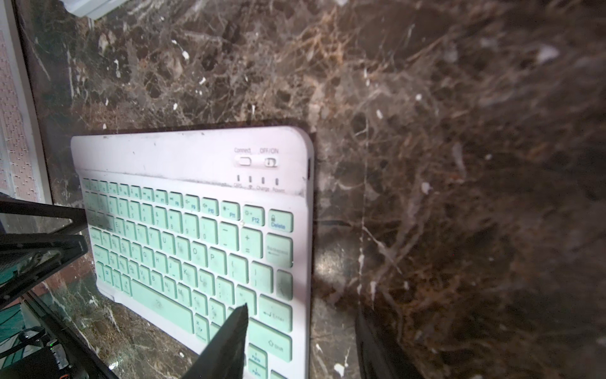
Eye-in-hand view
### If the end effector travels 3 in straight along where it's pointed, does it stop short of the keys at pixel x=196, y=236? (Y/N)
N

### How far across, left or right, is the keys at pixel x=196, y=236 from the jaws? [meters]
0.065 m to the left

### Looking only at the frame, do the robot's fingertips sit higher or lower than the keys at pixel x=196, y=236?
lower

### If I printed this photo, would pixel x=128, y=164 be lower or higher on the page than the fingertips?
higher

